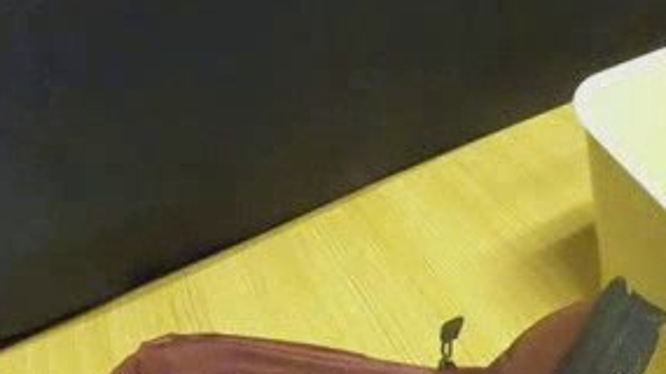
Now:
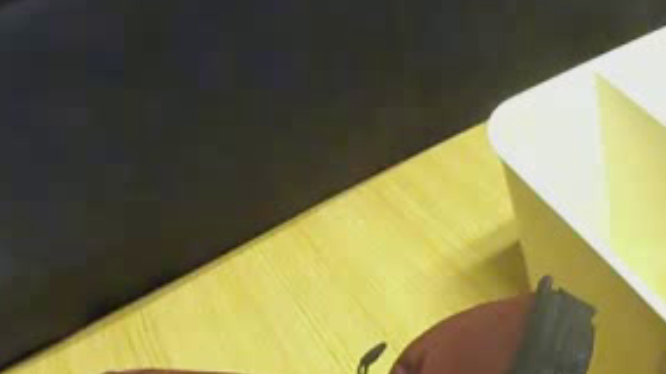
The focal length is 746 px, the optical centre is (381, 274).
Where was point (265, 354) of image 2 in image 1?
[319, 329]
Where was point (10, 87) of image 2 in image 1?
[76, 35]
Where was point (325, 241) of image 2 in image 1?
[385, 219]
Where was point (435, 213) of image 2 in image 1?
[498, 197]
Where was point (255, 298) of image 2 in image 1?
[307, 272]
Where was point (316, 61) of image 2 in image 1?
[392, 32]
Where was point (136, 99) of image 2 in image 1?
[205, 57]
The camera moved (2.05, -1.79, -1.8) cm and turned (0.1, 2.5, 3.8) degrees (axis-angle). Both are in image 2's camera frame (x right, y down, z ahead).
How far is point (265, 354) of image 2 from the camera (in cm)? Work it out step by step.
Same point in image 1: (319, 329)
Lens distortion: too large to triangulate
Depth ≈ 57.4 cm
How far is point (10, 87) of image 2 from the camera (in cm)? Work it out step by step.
Same point in image 1: (76, 35)
Lens distortion: too large to triangulate
Depth ≈ 43.2 cm
